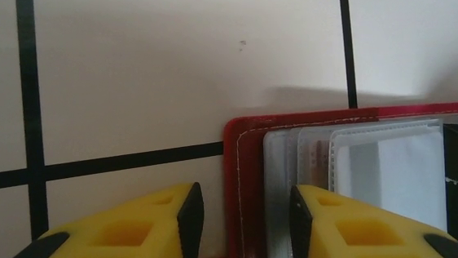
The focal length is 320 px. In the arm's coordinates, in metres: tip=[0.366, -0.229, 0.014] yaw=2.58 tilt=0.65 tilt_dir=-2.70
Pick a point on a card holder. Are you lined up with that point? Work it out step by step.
Card holder: pixel (244, 154)
Going straight down, the gripper lands at: (242, 197)
Gap right in the picture ≈ 0.001 m
Gap up in the picture ≈ 0.012 m
Picture right, in the arm's axes = (cos(yaw), sin(yaw)) = (cos(2.58), sin(2.58)) = (-0.846, 0.533)
Picture up, in the arm's axes = (-sin(yaw), cos(yaw)) = (-0.533, -0.846)
Move = gap right * picture right + gap up * picture up = 0.001 * (-0.846, 0.533) + 0.012 * (-0.533, -0.846) = (-0.007, -0.010) m
Target = tip + move = (0.366, -0.229) + (-0.007, -0.010) = (0.359, -0.239) m
Length of the move = sqrt((-0.007)^2 + (-0.010)^2) = 0.012 m
Lined up (within 0.02 m)? 0.012 < 0.02, so yes
